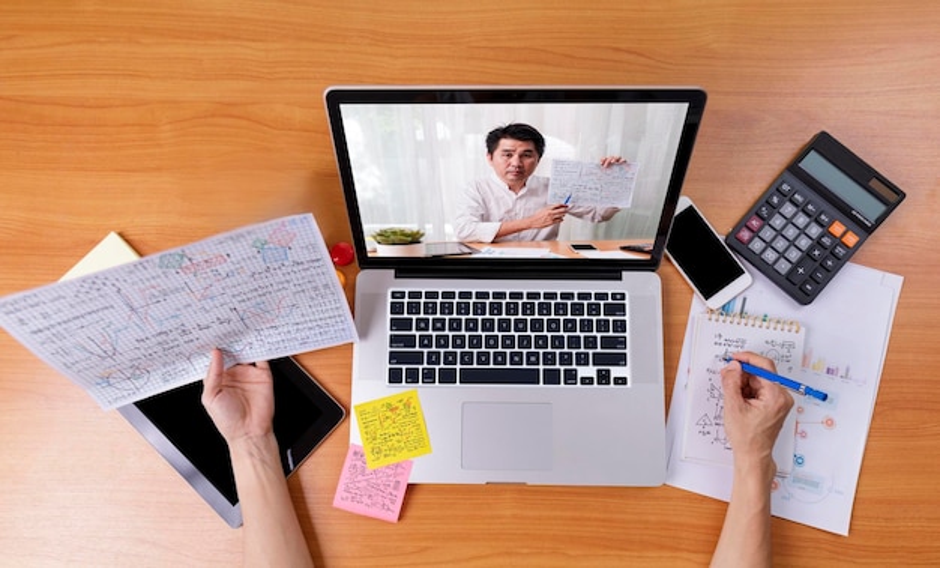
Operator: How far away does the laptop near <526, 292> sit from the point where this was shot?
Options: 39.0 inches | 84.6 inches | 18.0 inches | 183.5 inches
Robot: 39.0 inches
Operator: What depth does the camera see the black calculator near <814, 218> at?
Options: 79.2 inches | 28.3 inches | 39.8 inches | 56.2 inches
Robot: 39.8 inches
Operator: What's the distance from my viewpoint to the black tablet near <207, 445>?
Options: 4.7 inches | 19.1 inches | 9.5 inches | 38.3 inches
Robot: 38.3 inches
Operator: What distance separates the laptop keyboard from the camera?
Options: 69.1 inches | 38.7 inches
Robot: 38.7 inches
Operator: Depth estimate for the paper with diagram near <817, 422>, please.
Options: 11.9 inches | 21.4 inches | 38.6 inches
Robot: 38.6 inches
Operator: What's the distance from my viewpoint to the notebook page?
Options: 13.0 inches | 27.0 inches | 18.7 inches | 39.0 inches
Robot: 39.0 inches
